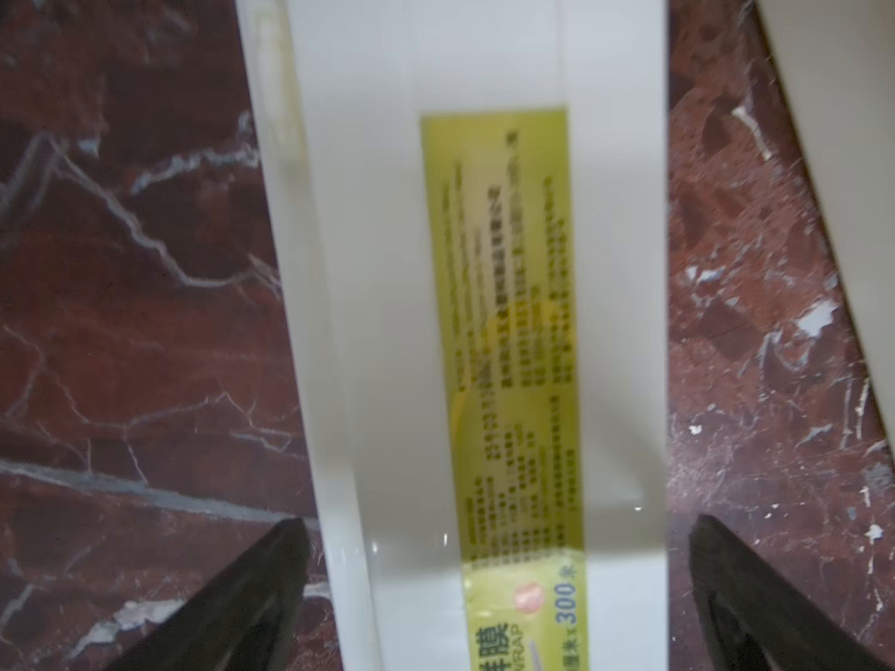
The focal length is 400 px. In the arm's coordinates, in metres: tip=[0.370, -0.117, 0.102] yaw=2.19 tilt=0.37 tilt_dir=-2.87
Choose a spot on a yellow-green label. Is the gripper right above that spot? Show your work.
Yellow-green label: pixel (495, 156)
Where the gripper would land: (496, 538)
Offset right in the image ≈ 0.000 m
Offset up in the image ≈ 0.081 m
Image right, in the arm's axes = (cos(yaw), sin(yaw)) = (cos(2.19), sin(2.19)) = (-0.580, 0.814)
Image up, in the arm's axes = (-sin(yaw), cos(yaw)) = (-0.814, -0.580)
Move = offset right × image right + offset up × image up = 0.000 × (-0.580, 0.814) + 0.081 × (-0.814, -0.580) = (-0.066, -0.047) m
New position = tip + move = (0.370, -0.117) + (-0.066, -0.047) = (0.304, -0.164) m
Distance to move = √((-0.066)² + (-0.047)²) = 0.081 m
Lined up (within 0.02 m)? 0.081 ≥ 0.02, so no
